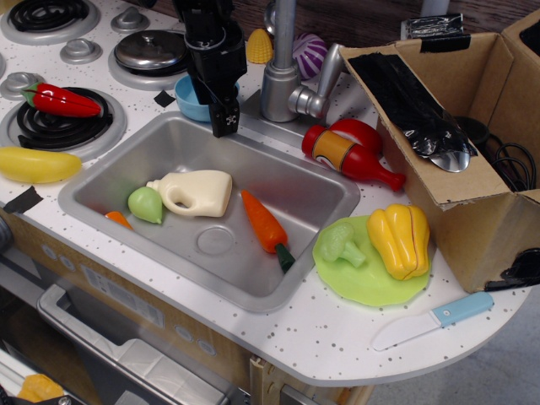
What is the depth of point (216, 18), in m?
0.47
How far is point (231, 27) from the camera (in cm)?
49.7
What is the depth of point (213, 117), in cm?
52.2
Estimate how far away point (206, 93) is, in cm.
57.9
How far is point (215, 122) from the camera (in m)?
0.53
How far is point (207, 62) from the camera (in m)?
0.50
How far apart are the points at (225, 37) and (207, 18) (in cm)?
3.1
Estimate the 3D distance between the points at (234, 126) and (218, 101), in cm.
4.6
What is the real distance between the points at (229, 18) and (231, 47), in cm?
2.6
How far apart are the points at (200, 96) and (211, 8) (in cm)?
13.7
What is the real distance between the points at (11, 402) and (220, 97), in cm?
32.8
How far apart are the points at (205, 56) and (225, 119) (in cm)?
6.4
